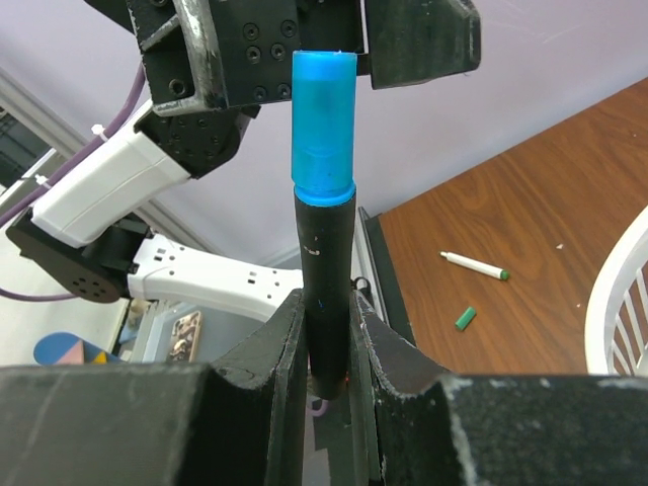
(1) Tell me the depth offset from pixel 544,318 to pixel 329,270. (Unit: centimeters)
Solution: about -35 centimetres
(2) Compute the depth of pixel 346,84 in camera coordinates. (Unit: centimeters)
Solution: about 9 centimetres
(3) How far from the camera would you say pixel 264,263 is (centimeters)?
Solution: about 82 centimetres
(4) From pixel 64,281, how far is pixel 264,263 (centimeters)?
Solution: about 44 centimetres
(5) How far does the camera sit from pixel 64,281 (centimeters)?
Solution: about 40 centimetres
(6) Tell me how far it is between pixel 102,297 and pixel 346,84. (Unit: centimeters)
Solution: about 43 centimetres
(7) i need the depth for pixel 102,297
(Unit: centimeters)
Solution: about 42 centimetres
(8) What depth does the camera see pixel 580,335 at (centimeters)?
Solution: about 43 centimetres
